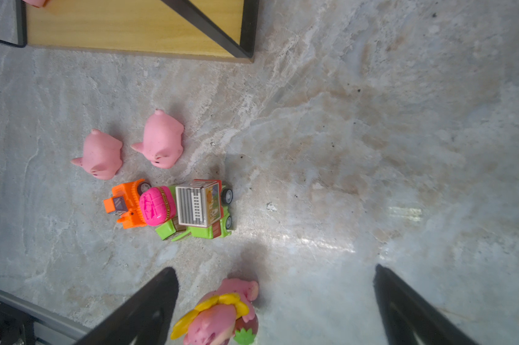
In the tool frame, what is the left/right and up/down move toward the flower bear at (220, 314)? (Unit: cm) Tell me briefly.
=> Move 3.8 cm to the left and 7.0 cm down.
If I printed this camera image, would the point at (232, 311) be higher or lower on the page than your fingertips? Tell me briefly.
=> In the camera image, the point at (232, 311) appears lower than the fingertips.
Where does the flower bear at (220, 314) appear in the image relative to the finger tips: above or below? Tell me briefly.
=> In the image, the flower bear at (220, 314) is below the finger tips.
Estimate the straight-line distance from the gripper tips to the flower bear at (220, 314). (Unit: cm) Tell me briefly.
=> Looks like 8.3 cm.
